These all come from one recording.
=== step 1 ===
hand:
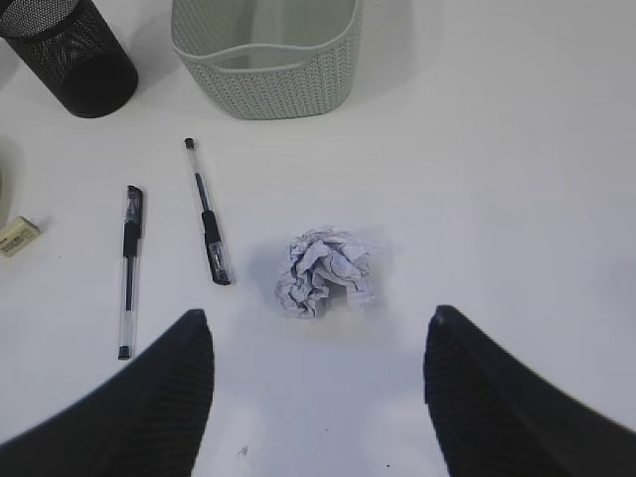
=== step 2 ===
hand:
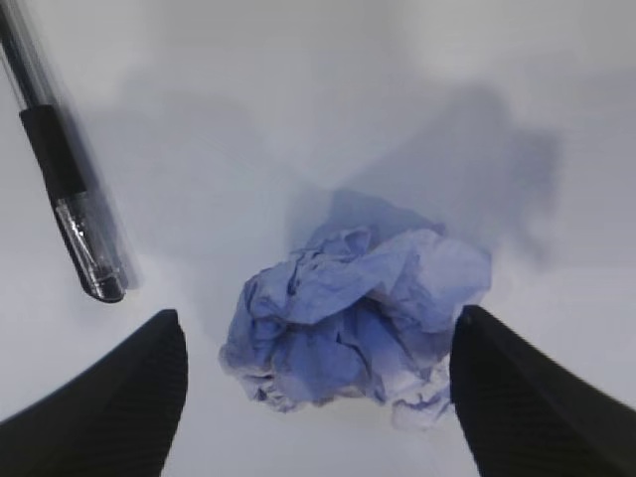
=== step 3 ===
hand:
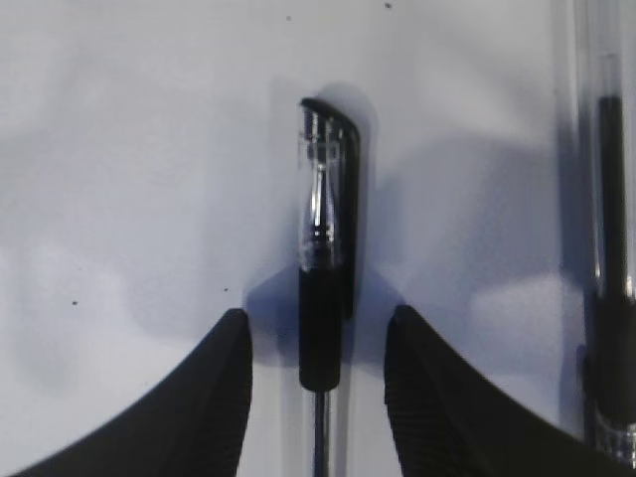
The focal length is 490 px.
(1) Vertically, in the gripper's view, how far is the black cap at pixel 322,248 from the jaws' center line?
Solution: 24 mm up
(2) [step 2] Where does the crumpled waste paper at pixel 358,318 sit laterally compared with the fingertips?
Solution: 11 mm to the right
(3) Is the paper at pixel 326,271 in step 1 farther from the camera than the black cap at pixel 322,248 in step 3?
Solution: yes
